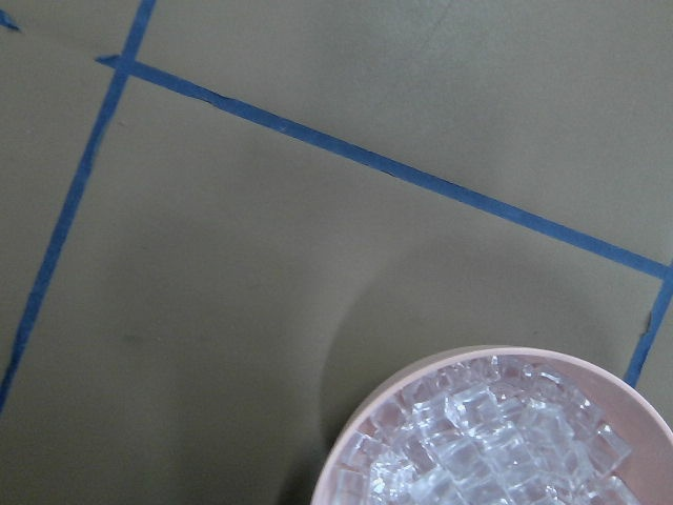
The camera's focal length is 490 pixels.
Q1. Pixel 151,452 is how far from the camera?
A. 34 centimetres B. 16 centimetres C. 8 centimetres
A1. A

Q2. Which object has the greater depth, pixel 203,490 or pixel 483,457?
A. pixel 483,457 B. pixel 203,490
A2. B

Q3. Depth estimate for pixel 338,71, please.
A. 33 centimetres B. 19 centimetres
A3. A

Q4. Distance of pixel 338,71 relative to pixel 203,490?
A. 56 centimetres B. 30 centimetres C. 9 centimetres D. 17 centimetres
A4. B

Q5. Range to pixel 54,411?
A. 50 centimetres B. 33 centimetres
A5. B

Q6. Pixel 267,99 is less than 14 centimetres from camera, true?
A. Yes B. No
A6. B

